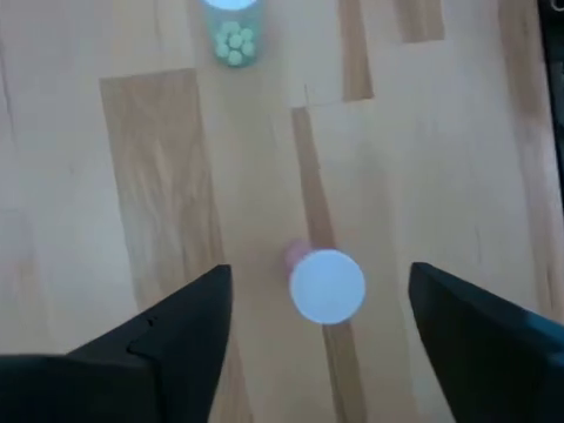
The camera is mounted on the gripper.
depth reading for the surface at (100, 208) (cm): 21
the surface at (41, 328) camera range (cm): 21
estimated depth of the surface at (425, 93) (cm): 22
